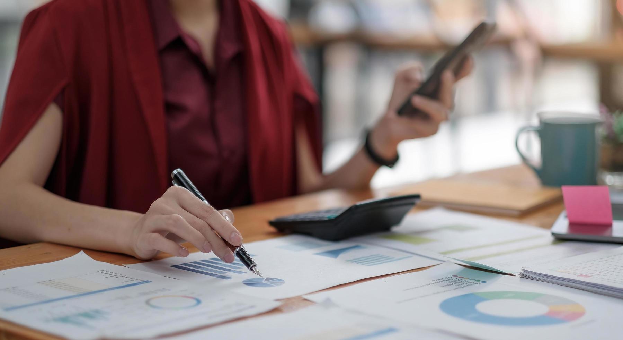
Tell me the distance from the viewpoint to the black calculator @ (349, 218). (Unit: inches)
Somewhere near 39.4 inches.
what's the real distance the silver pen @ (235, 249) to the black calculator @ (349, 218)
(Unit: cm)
It comes to 14.9 centimetres.
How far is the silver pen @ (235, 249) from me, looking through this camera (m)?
Approximately 0.902 metres.
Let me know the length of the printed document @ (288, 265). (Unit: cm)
I'd put the printed document @ (288, 265) at 29.2 centimetres.
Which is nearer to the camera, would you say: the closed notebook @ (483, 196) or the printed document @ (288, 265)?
The printed document is the nearer one.
